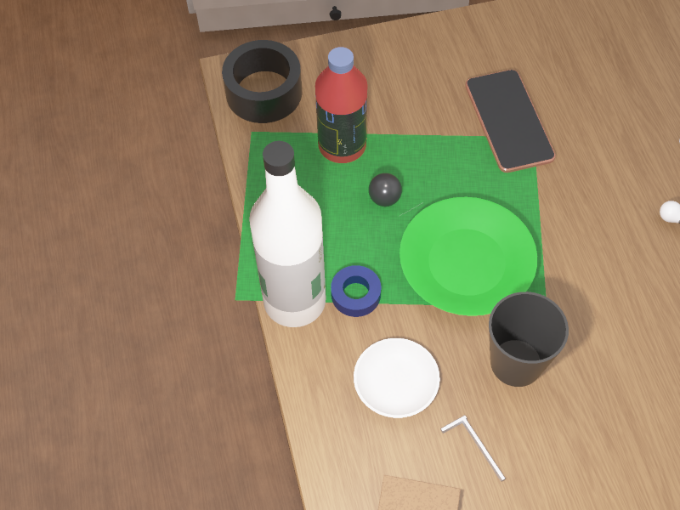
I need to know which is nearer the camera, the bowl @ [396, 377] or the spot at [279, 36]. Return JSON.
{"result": "bowl @ [396, 377]"}
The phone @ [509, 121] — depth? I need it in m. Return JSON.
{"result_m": 1.35}
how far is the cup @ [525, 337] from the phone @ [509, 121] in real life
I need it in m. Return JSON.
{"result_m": 0.32}
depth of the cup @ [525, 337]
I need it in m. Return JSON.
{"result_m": 1.18}
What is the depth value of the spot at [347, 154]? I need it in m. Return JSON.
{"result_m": 1.31}
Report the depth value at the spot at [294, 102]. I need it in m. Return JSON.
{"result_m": 1.36}
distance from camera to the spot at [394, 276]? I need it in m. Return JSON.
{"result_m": 1.24}
